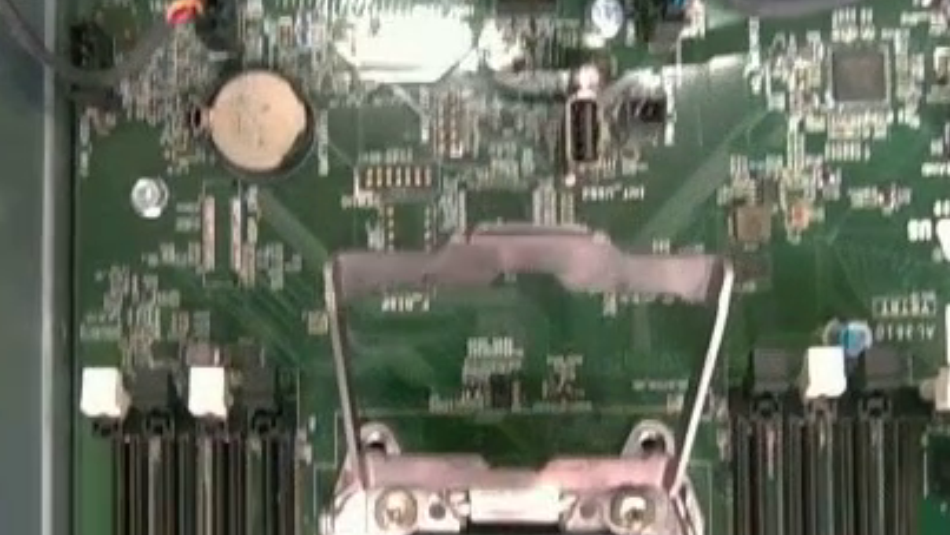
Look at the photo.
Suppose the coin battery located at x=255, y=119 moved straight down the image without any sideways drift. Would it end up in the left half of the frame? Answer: Yes.
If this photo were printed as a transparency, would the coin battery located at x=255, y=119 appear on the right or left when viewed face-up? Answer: Left.
